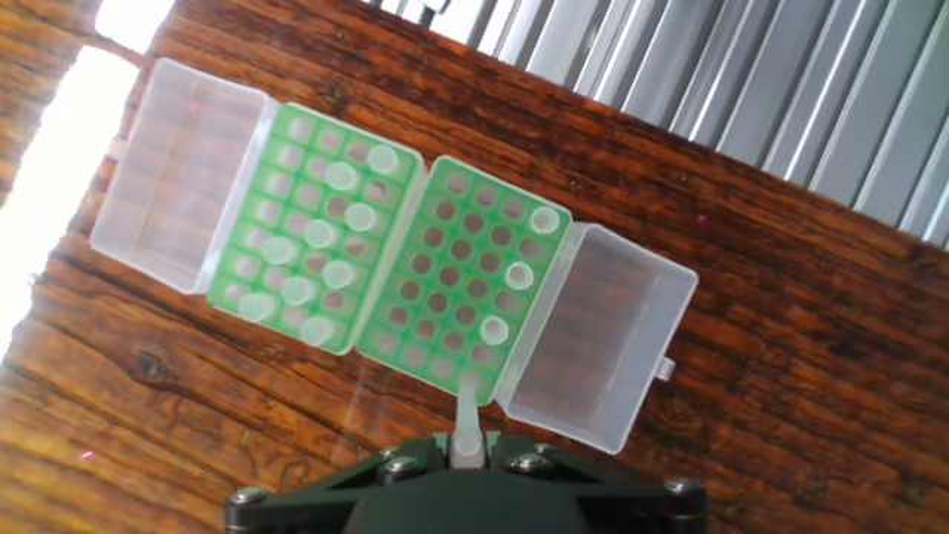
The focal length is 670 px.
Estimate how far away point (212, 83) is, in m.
0.418
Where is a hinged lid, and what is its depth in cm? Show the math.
Pixel: (584, 364)
Endpoints: (559, 432), (643, 249)
Span in the image = sqrt((643 - 559)**2 + (432 - 249)**2) = 201 px
Real span ~ 14.9 cm
Depth = focal length * real span / span in the image = 670 * 14.9 / 201 = 49.7 cm
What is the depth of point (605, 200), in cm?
50.9
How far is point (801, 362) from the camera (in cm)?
51.4
